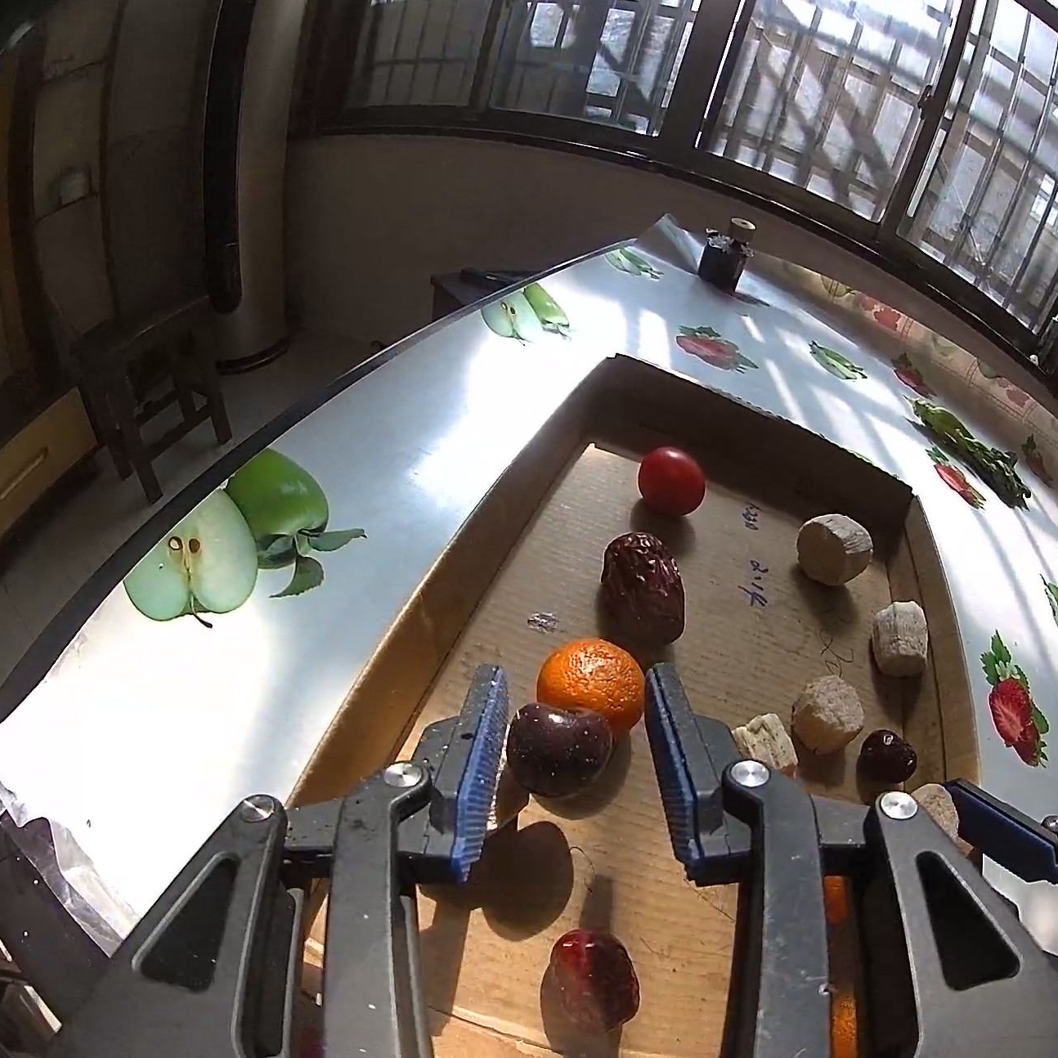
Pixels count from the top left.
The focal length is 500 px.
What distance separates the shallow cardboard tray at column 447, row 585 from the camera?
15.4cm
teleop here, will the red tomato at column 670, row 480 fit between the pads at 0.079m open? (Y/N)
Y
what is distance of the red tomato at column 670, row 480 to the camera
22.0cm
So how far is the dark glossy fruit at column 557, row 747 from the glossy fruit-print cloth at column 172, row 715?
12.9cm
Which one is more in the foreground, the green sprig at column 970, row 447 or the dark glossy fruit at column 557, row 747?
the dark glossy fruit
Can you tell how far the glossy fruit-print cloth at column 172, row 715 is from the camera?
11.8cm
